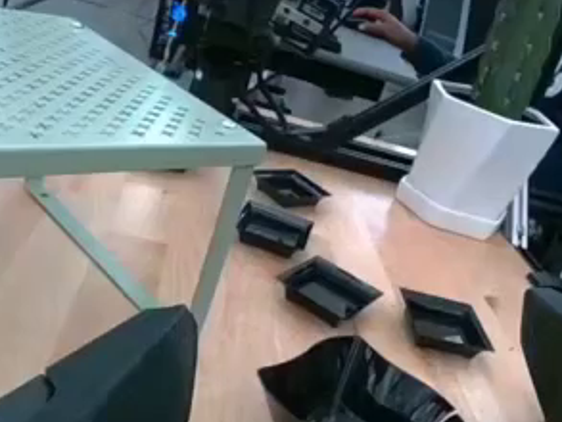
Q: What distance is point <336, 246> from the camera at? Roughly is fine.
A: Depth: 574 mm.
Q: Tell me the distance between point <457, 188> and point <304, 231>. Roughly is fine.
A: It comes to 218 mm.
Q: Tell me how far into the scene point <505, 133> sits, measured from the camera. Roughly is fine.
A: It's 635 mm away.
